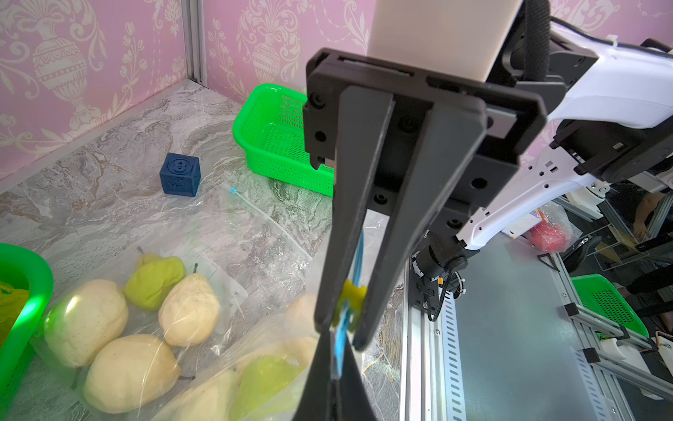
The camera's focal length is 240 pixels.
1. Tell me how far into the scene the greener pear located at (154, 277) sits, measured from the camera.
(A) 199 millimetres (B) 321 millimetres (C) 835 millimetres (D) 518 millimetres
B
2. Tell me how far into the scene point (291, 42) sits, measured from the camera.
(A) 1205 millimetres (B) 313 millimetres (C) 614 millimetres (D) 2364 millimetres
C
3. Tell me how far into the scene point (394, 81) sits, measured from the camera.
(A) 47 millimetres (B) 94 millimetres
B
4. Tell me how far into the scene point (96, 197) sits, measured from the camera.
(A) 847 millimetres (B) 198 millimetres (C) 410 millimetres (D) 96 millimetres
C
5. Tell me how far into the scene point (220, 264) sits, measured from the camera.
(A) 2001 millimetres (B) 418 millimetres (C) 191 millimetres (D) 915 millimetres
B
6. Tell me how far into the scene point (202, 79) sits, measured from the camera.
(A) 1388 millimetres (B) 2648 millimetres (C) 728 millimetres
C
